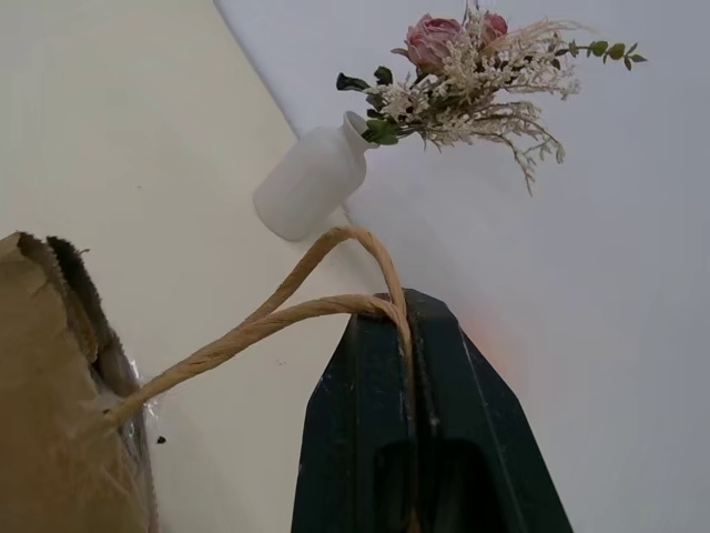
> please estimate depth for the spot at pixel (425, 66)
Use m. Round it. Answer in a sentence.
Seen from the camera, the spot at pixel (425, 66) lies at a depth of 0.35 metres.
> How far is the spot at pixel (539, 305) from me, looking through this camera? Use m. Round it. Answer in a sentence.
The distance from the camera to the spot at pixel (539, 305) comes out to 0.51 metres.
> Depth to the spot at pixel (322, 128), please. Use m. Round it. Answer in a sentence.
In this image, the depth of the spot at pixel (322, 128) is roughly 0.46 metres.
